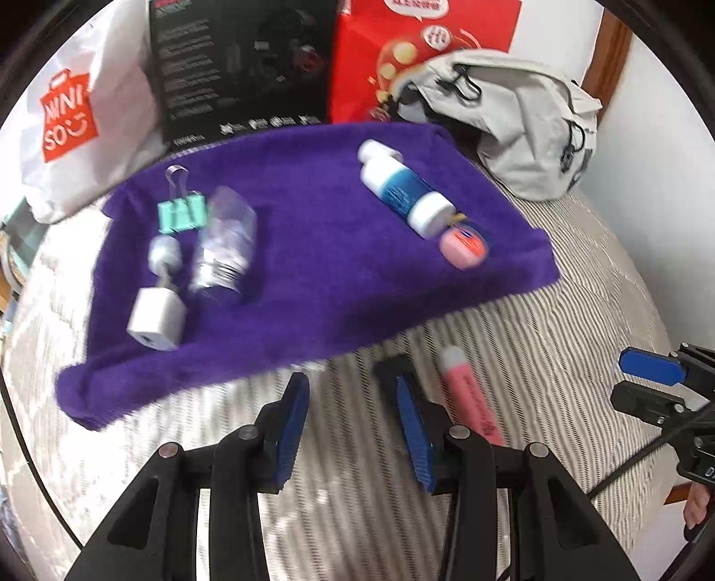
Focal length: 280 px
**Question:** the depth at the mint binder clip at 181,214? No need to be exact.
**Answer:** Somewhere near 18 cm.

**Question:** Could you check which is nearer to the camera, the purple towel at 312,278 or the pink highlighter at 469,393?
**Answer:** The pink highlighter.

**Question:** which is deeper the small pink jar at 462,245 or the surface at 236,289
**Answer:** That would be the small pink jar at 462,245.

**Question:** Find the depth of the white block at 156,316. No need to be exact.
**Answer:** Roughly 12 cm from the viewpoint.

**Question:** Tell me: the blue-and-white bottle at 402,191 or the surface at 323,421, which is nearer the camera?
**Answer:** It's the surface at 323,421.

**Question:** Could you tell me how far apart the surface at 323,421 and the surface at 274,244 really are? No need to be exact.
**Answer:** My estimate is 12 cm.

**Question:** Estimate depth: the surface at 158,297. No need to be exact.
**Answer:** Maybe 13 cm.

